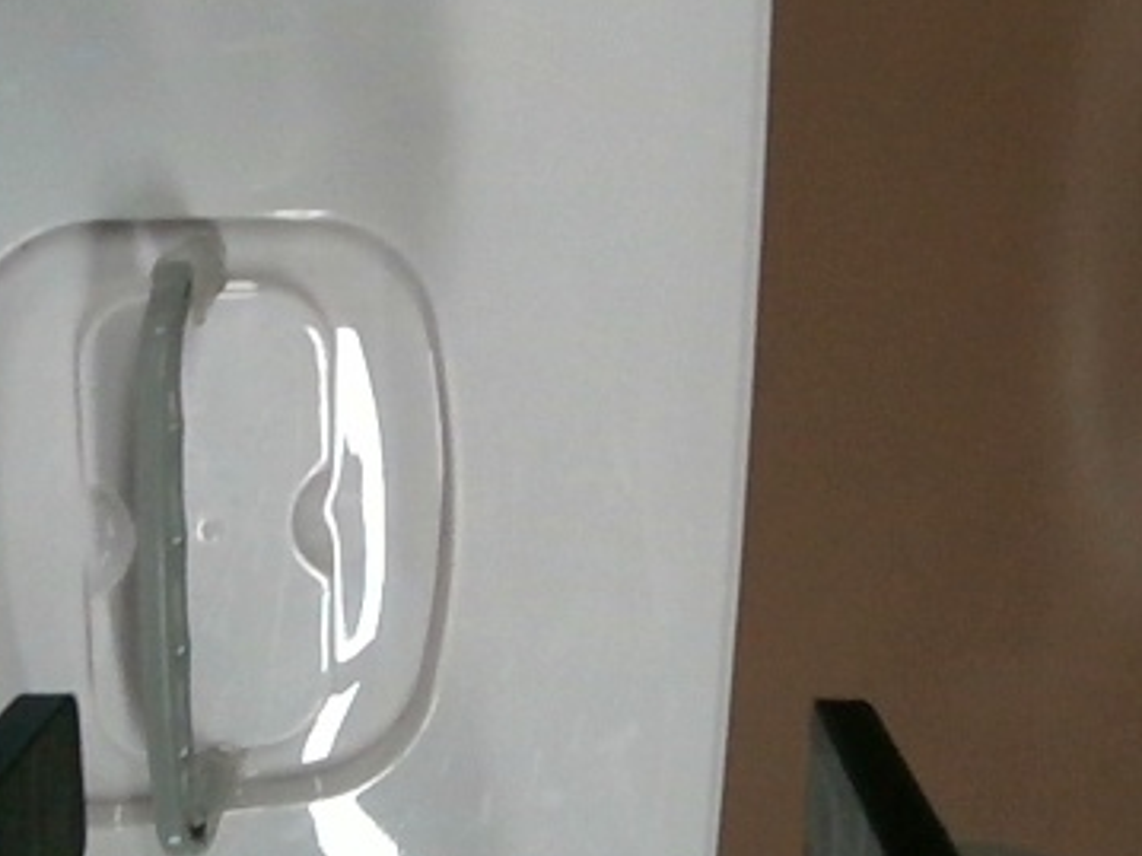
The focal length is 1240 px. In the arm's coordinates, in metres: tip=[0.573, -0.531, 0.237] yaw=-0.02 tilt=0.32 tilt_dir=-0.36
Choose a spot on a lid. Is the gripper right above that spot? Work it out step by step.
Lid: at (90, 246)
Going straight down, the gripper lands at: (331, 518)
Gap right in the picture: about -0.042 m
Gap up in the picture: about 0.060 m
Picture right, in the arm's axes = (cos(yaw), sin(yaw)) = (cos(-0.02), sin(-0.02)) = (1.000, -0.020)
Picture up, in the arm's axes = (-sin(yaw), cos(yaw)) = (0.020, 1.000)
Move = gap right * picture right + gap up * picture up = -0.042 * (1.000, -0.020) + 0.060 * (0.020, 1.000) = (-0.041, 0.061) m
Goal = tip + move = (0.573, -0.531) + (-0.041, 0.061) = (0.532, -0.470) m
Length of the move = sqrt((-0.041)^2 + 0.061^2) = 0.073 m
Lined up (within 0.02 m)? 0.073 >= 0.02, so no
